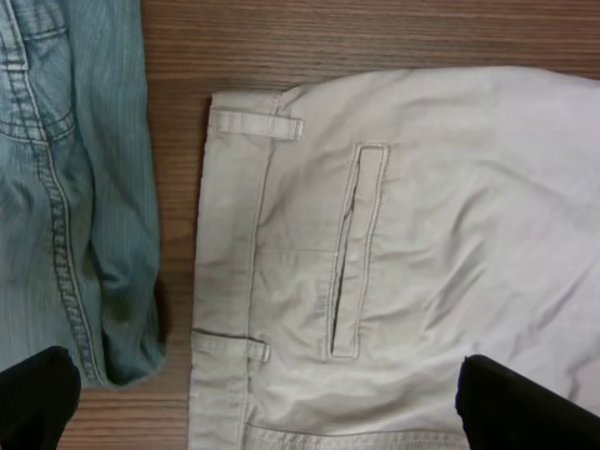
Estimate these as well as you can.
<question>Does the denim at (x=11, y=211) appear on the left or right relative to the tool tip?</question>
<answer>left</answer>
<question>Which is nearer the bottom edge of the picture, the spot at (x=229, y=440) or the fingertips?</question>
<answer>the spot at (x=229, y=440)</answer>
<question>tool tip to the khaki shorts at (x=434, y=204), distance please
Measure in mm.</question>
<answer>216 mm</answer>
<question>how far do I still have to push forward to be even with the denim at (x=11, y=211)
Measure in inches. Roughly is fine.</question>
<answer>5 in</answer>
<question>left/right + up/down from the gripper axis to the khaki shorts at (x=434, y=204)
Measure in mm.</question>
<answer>112 mm right, 35 mm down</answer>
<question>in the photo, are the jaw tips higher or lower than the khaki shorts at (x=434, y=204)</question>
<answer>lower</answer>
